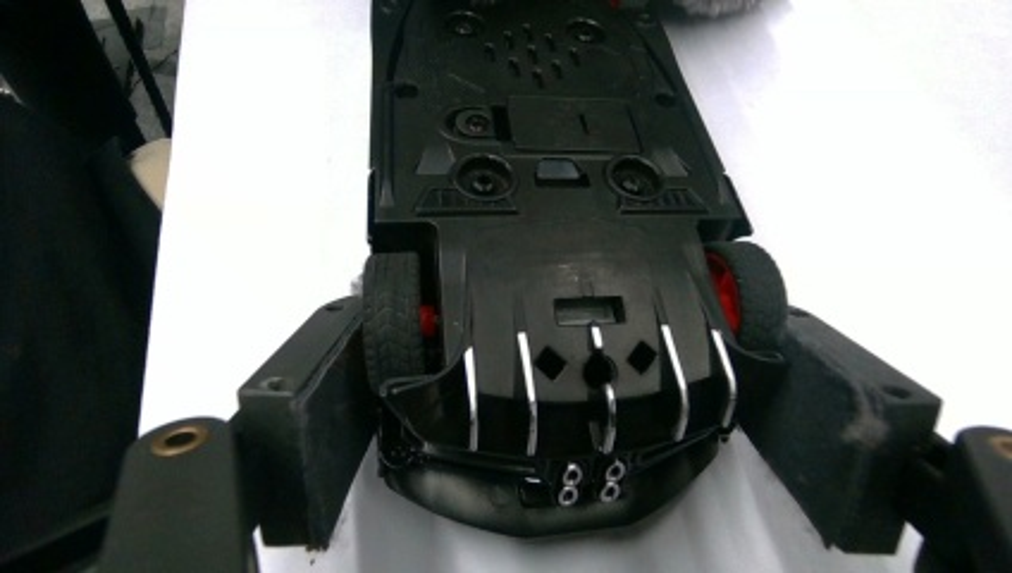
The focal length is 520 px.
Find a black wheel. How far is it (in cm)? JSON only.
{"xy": [392, 285], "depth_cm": 7.7}
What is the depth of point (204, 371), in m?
0.113
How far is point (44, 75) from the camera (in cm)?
33.8
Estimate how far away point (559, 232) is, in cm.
8.0
